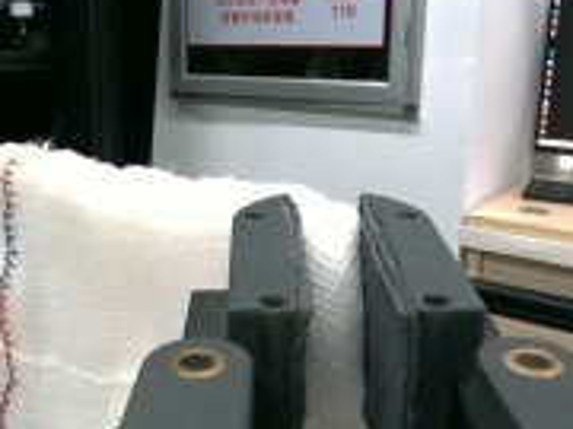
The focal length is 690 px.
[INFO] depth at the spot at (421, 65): 133.1 cm.
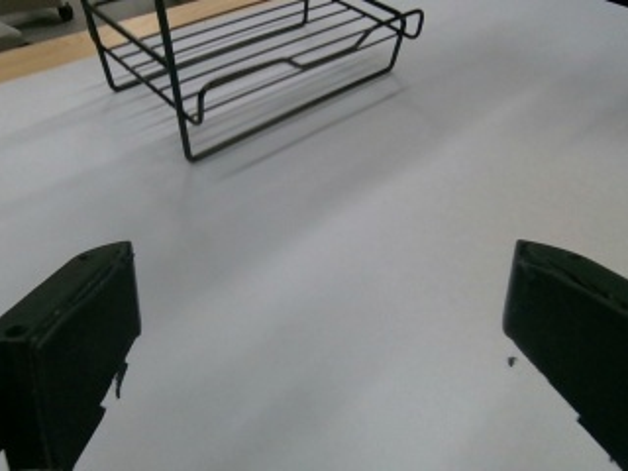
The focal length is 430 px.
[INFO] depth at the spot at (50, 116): 28.2 cm.
